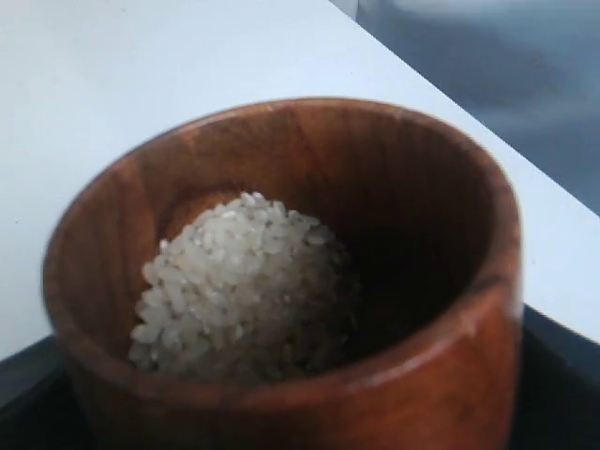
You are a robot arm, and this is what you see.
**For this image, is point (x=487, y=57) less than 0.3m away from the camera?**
no

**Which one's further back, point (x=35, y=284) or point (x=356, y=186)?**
point (x=35, y=284)

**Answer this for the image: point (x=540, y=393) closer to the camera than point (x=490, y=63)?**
yes

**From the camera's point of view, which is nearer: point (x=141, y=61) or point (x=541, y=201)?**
point (x=541, y=201)

